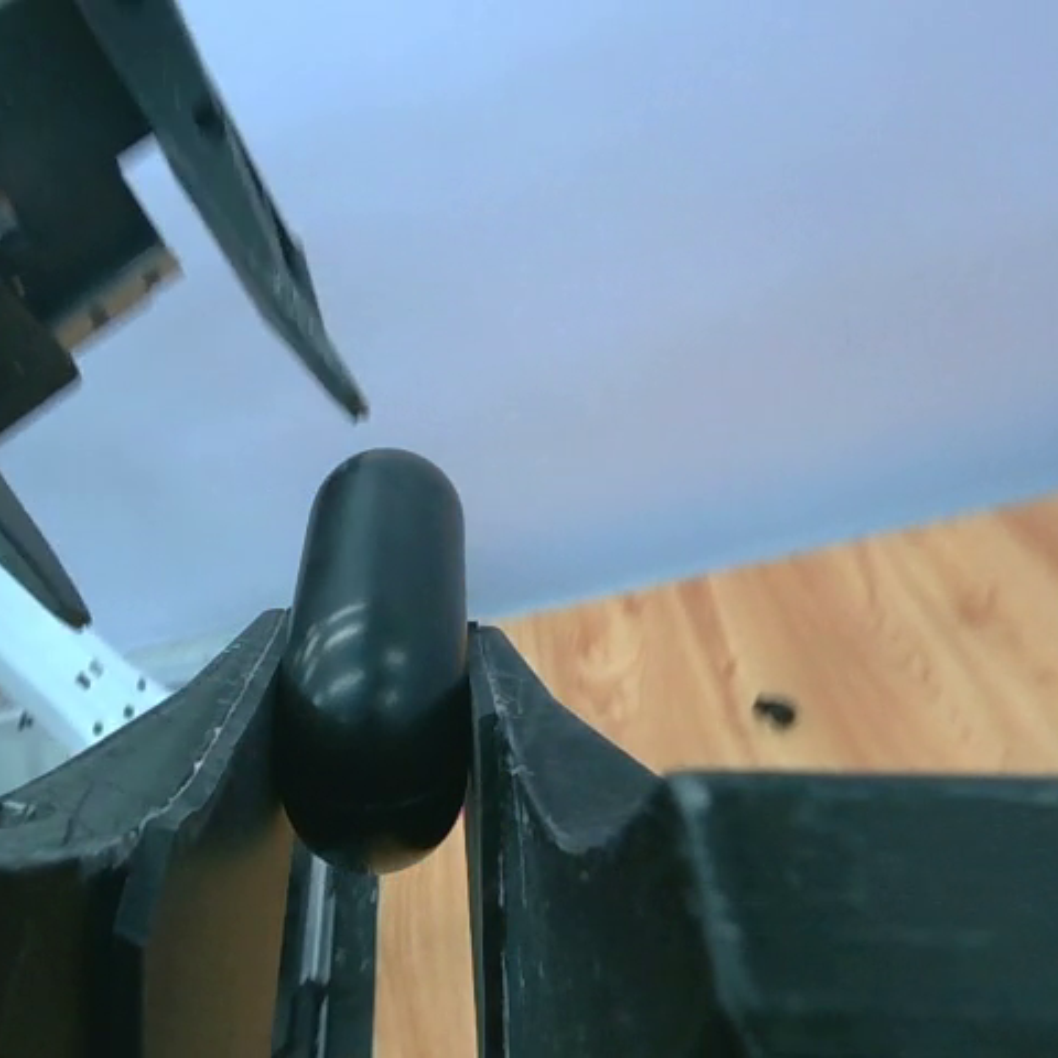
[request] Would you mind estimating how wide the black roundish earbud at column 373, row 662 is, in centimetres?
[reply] Around 2.2 centimetres
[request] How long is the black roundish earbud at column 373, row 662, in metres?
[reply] Around 0.059 metres
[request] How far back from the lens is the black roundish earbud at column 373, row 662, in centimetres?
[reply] Around 11.0 centimetres
